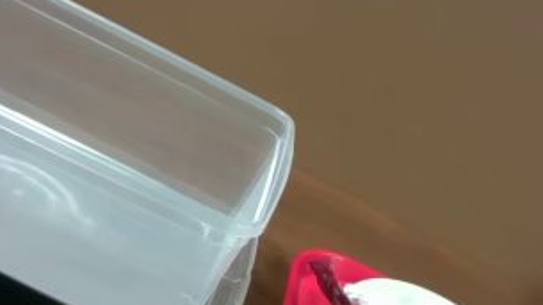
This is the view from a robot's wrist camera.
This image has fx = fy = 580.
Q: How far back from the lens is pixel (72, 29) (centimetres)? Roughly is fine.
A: 43 centimeters
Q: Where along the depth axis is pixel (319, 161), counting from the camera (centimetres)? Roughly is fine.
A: 62 centimeters
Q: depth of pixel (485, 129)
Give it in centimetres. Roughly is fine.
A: 58 centimeters
